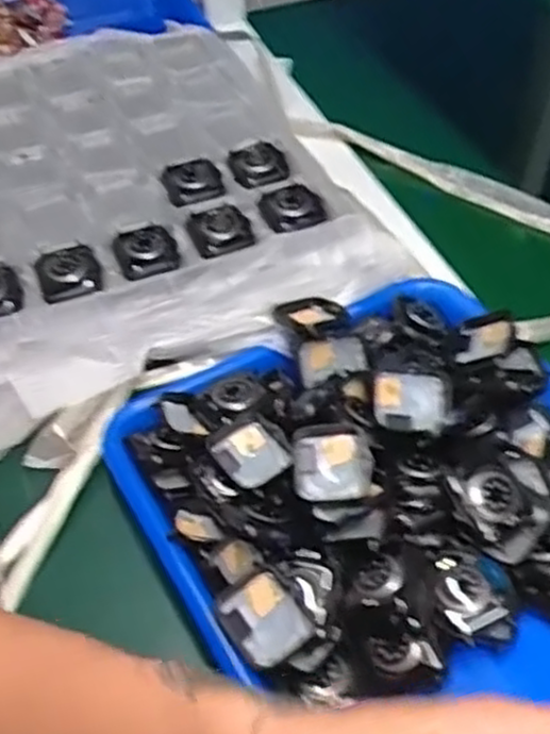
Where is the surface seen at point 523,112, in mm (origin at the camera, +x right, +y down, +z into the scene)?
(326, -333, 1104)

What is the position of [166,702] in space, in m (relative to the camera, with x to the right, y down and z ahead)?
(-0.041, 0.126, 0.292)

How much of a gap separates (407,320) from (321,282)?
0.059m

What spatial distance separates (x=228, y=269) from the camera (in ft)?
1.614

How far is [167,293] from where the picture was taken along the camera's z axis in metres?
0.481

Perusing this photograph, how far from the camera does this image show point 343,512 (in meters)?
0.401

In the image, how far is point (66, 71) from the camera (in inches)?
25.62

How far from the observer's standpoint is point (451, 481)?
1.337ft

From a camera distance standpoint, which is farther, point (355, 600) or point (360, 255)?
point (360, 255)

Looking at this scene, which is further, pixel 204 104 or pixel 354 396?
pixel 204 104

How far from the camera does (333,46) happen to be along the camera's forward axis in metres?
0.983

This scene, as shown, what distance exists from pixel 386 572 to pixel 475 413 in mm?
108

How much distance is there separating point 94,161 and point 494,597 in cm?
39.7

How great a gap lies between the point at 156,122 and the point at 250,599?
0.376 metres

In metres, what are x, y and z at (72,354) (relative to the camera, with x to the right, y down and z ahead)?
(-0.119, -0.007, 0.472)

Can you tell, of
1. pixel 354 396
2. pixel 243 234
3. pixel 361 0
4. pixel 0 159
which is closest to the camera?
pixel 354 396

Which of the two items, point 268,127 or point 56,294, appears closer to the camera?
point 56,294

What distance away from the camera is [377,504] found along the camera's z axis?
40.2 centimetres

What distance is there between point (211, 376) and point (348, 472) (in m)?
0.115

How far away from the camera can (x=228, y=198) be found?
1.764ft

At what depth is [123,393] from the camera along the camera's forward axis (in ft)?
1.572

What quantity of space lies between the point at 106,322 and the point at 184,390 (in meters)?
0.061

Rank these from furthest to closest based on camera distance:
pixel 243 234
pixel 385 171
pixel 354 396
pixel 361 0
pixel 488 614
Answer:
pixel 361 0 > pixel 385 171 > pixel 243 234 > pixel 354 396 > pixel 488 614
